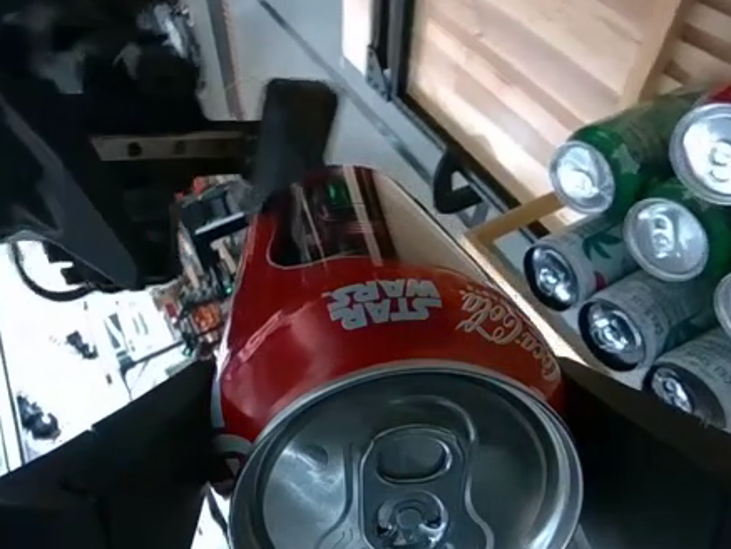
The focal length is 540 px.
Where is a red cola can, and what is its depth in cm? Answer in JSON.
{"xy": [393, 441], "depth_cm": 8.0}
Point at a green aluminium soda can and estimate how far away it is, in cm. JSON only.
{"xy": [688, 236], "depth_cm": 31.1}
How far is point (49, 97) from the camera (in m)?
0.161
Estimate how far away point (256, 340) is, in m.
0.087
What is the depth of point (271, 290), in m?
0.095
